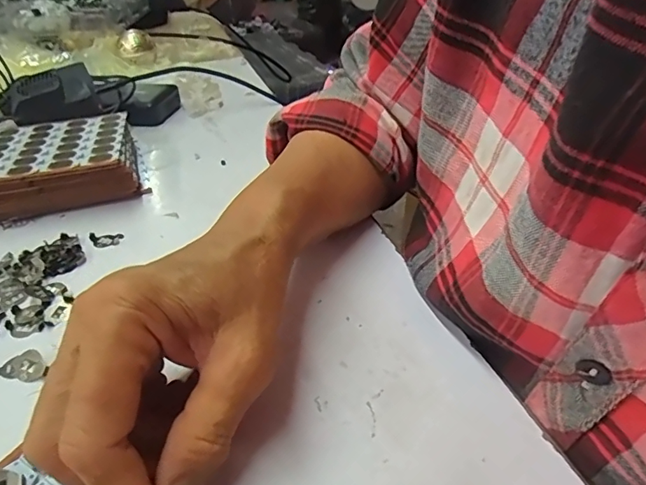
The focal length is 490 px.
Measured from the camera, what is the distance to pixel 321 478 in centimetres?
19.5

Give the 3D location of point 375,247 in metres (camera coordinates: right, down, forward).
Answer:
(0.035, 0.004, 0.333)

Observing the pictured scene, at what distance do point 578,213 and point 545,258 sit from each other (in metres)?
0.02

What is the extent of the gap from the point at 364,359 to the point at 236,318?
0.09 meters

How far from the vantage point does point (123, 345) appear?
6.20 inches

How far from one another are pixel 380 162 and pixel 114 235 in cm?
19.6

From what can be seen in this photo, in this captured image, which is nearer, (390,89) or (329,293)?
(329,293)

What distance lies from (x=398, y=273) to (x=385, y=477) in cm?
13.8

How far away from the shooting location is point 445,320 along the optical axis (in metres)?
0.27

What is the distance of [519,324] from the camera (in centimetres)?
21.6

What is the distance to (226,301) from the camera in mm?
181

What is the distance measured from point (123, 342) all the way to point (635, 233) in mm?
172

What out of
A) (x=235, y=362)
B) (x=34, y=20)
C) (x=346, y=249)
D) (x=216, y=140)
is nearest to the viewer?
(x=235, y=362)

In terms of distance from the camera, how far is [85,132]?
41.5 centimetres

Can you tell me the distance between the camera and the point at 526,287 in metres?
0.20

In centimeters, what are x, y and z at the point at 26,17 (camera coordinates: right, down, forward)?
(-40.0, -30.2, 64.8)

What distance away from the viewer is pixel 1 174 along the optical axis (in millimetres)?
351

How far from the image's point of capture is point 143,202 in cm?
39.0

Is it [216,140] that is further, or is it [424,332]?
[216,140]

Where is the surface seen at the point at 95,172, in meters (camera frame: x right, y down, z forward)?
(-0.173, -0.053, 0.362)

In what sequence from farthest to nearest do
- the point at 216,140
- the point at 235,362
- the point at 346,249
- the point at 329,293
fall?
1. the point at 216,140
2. the point at 346,249
3. the point at 329,293
4. the point at 235,362

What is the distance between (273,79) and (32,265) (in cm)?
95.0

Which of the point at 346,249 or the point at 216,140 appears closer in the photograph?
the point at 346,249
